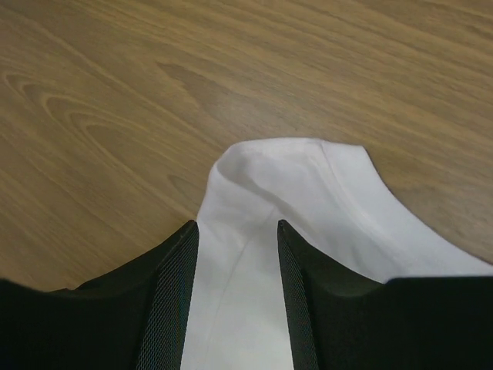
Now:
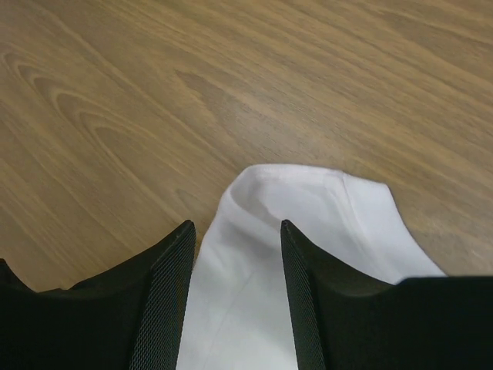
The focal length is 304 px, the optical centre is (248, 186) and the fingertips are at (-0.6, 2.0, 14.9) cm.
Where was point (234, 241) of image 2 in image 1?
[226, 216]
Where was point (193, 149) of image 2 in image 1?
[180, 135]
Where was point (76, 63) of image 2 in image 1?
[62, 67]
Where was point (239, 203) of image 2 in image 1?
[227, 180]
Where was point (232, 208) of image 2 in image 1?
[221, 185]
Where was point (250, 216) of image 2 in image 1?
[238, 191]
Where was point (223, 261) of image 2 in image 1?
[216, 234]
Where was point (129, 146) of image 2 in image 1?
[120, 140]
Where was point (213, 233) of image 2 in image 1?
[205, 210]
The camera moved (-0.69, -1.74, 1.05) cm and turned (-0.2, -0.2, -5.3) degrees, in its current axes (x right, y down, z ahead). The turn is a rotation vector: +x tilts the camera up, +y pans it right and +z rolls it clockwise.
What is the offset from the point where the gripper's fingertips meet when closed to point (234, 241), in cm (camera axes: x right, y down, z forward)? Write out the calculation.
Match in image 1: (226, 216)
Lens distortion: small
Without the rotation = (226, 216) rotated by (0.2, 0.2, 5.3) degrees = (224, 213)
Parallax in y = 213 - 241 = -28 px
Pixels from centre = 213 - 186 = 27 px
Depth = (focal length * move down - pixels from centre * move ahead) / parallax = (304 * (-1.74) - 27 * 1.05) / (-28) = (-528.96 - 28.35) / (-28) = -557.31 / (-28) = 19.9 cm
Right of the camera = (x - centre x) * depth / focal length = (234 - 248) * 19.9 / 304 = -0.9 cm
Down from the camera = (y - centre y) * depth / focal length = (241 - 186) * 19.9 / 304 = 3.6 cm
Offset = (right, down, depth) - fingertips = (-0.9, 3.6, 19.9) - (-0.6, 2.0, 14.9) = (-0.3, 1.6, 5.0) cm
Would closing now pinch that exact spot? no
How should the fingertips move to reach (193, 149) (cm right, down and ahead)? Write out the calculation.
Match in image 1: (180, 135)
Lens distortion: small
Without the rotation = (180, 135) rotated by (0.2, 0.2, 5.3) degrees = (186, 128)
Parallax in y = 128 - 149 = -21 px
Pixels from centre = 128 - 186 = -58 px
Depth = (focal length * move down - pixels from centre * move ahead) / parallax = (304 * (-1.74) - (-58) * 1.05) / (-21) = (-528.96 - (-60.9)) / (-21) = -468.06 / (-21) = 22.3 cm
Right of the camera = (x - centre x) * depth / focal length = (193 - 248) * 22.3 / 304 = -4.0 cm
Down from the camera = (y - centre y) * depth / focal length = (149 - 186) * 22.3 / 304 = -2.7 cm
Offset = (right, down, depth) - fingertips = (-4.0, -2.7, 22.3) - (-0.6, 2.0, 14.9) = (-3.4, -4.7, 7.4) cm
Would closing now pinch that exact spot? no
